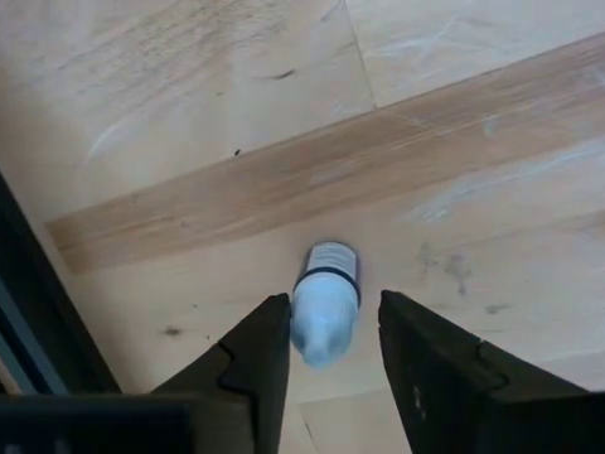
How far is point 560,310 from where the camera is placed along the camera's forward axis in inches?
5.03

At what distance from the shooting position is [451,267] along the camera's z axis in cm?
12.7

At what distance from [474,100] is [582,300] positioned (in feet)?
0.233

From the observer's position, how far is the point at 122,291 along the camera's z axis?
5.62 inches

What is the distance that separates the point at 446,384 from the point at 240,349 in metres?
0.035

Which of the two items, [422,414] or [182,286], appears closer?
[422,414]

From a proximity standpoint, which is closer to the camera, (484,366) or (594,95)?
(484,366)

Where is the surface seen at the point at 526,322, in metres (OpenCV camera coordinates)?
(0.071, 0.030, 0.130)

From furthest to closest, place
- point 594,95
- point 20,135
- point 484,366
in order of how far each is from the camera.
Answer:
point 20,135 → point 594,95 → point 484,366

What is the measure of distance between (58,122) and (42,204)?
2.9 cm

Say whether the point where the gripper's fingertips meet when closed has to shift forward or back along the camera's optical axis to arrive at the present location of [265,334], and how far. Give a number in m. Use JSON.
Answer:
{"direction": "back", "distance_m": 0.032}

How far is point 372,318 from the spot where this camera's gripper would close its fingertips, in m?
0.032

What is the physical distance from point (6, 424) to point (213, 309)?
0.353 feet

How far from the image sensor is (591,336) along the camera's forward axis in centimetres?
12.9

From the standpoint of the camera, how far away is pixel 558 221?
0.119 meters

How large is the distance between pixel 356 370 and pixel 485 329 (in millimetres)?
45

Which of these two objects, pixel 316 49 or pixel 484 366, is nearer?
pixel 484 366

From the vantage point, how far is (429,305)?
5.18 inches

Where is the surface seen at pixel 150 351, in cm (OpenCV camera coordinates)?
(-5.7, 4.6, 15.0)

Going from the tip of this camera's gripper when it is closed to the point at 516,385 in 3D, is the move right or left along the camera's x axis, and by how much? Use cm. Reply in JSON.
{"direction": "right", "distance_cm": 2.3}

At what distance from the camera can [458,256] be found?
12.6 centimetres

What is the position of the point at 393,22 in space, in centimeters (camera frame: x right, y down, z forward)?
(2.4, -5.3, 10.7)

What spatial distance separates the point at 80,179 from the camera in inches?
5.15

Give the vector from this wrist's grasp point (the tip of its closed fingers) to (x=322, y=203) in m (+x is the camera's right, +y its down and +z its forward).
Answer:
(-0.002, -0.027, 0.015)

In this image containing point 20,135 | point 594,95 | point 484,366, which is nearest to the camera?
point 484,366

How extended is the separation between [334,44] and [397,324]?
7.4cm

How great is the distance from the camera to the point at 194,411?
0.119ft
